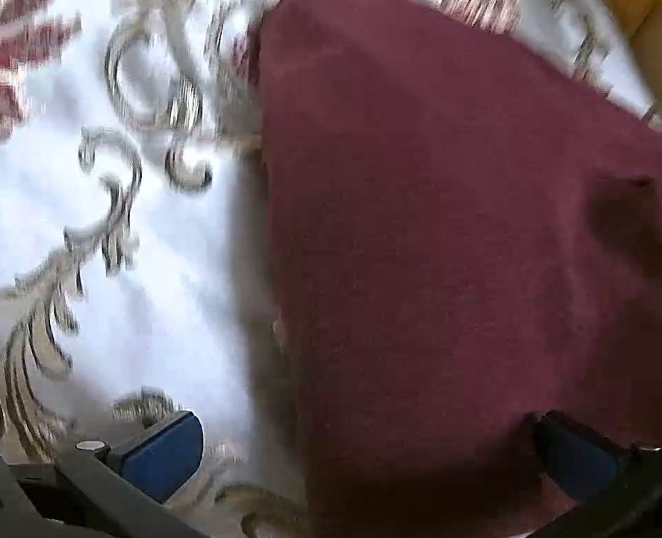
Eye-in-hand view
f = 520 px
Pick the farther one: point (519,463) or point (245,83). Point (245,83) is further away.
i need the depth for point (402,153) Looks like 6.8 inches.
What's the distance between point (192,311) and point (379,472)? Straight line: 3.9 inches.
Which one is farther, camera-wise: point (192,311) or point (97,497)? Point (192,311) is the more distant one.
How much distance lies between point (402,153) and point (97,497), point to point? I'd say 5.5 inches.
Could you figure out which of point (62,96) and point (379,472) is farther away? The farther one is point (62,96).
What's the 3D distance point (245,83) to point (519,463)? I'd say 8.7 inches.
